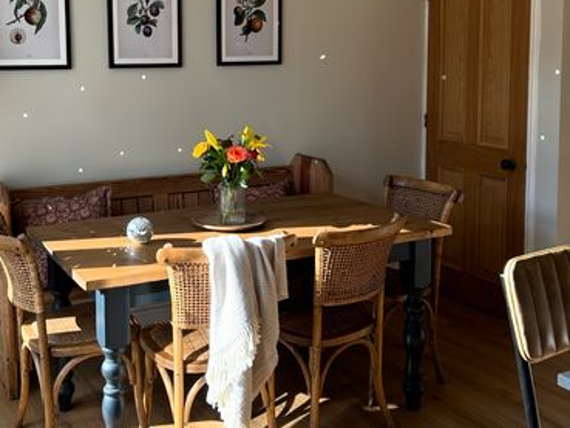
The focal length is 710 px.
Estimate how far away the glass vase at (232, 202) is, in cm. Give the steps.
Opposite edges: (230, 184), (230, 225)
Physical span ~ 17.2 cm
Apparent span = 225 - 184 = 41 px
Depth = focal length * physical span / apparent span = 710 * 17.2 / 41 = 297.9 cm
